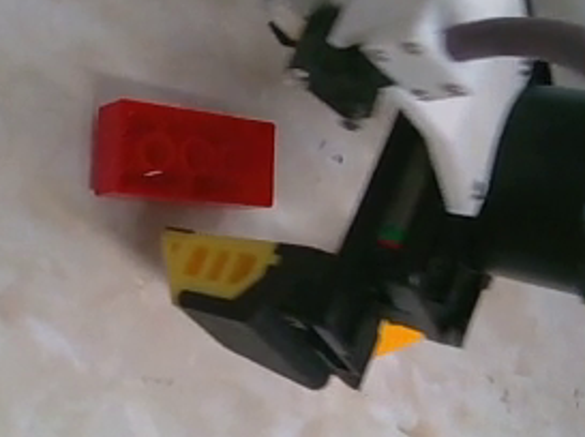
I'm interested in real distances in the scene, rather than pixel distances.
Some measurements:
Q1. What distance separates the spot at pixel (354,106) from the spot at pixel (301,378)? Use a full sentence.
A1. Going straight from the spot at pixel (354,106) to the spot at pixel (301,378) covers 98 millimetres.

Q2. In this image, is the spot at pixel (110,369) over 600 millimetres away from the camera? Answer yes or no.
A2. no

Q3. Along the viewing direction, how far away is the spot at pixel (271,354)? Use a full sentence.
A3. The camera sees the spot at pixel (271,354) at a depth of 251 millimetres.

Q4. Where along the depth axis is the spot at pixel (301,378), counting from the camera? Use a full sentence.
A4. The distance between the lens and the spot at pixel (301,378) is 265 millimetres.

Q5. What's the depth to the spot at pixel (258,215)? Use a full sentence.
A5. The spot at pixel (258,215) sits 337 millimetres from the camera.

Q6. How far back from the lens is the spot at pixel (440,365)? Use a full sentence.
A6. The camera's distance to the spot at pixel (440,365) comes out to 396 millimetres.

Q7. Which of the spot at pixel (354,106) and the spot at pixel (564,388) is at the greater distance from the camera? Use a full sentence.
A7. Between the spot at pixel (354,106) and the spot at pixel (564,388), the more distant from the lens is the spot at pixel (564,388).

